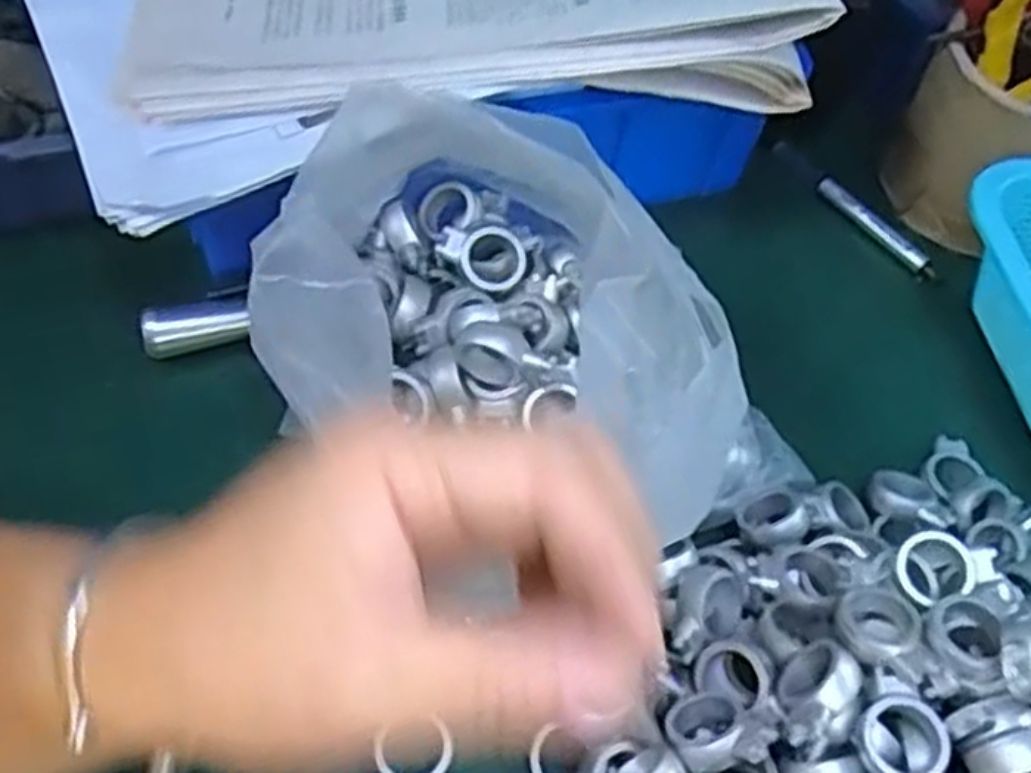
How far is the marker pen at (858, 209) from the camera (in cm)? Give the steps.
Opposite edges: (773, 144), (933, 276)
Real size across the view: about 10.7 cm
Size in pixels = sqrt((933 - 773)^2 + (276 - 144)^2) = 207 px
Focal length: about 1030 px
Depth = focal length * real size / size in pixels = 1030 * 10.7 / 207 = 53.2 cm
